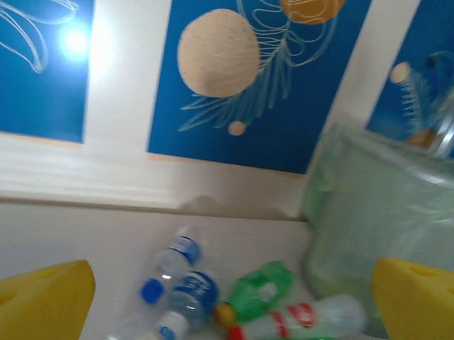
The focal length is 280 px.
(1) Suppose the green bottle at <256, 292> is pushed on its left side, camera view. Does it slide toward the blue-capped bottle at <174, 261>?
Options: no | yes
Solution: no
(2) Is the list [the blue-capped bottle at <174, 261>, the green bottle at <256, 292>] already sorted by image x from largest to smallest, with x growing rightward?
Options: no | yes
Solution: no
